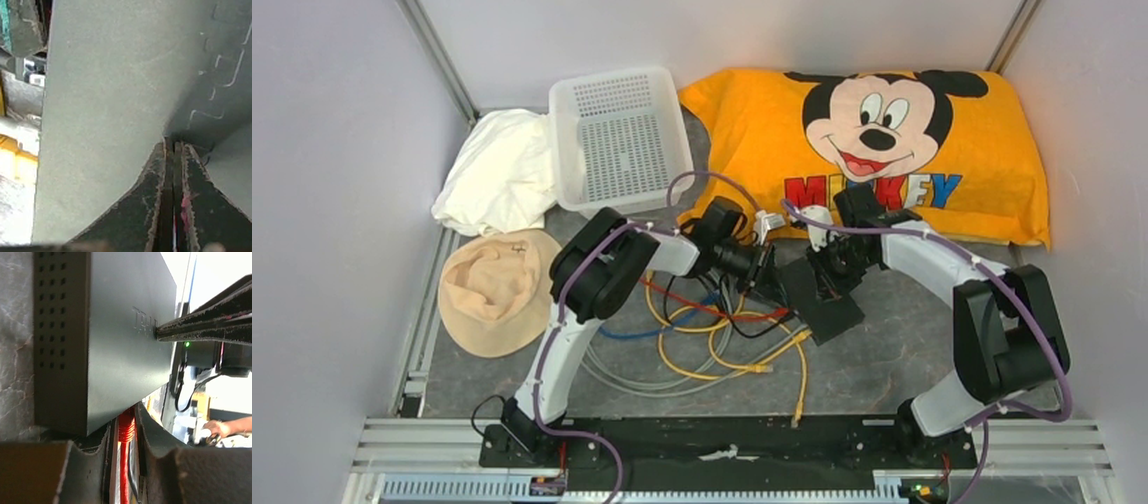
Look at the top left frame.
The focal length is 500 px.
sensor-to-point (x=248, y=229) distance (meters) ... 0.085
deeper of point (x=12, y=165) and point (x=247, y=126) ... point (x=12, y=165)
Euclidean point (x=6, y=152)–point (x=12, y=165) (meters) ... 0.006
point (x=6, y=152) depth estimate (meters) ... 0.191
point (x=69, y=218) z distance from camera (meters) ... 0.179
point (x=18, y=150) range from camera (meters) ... 0.191
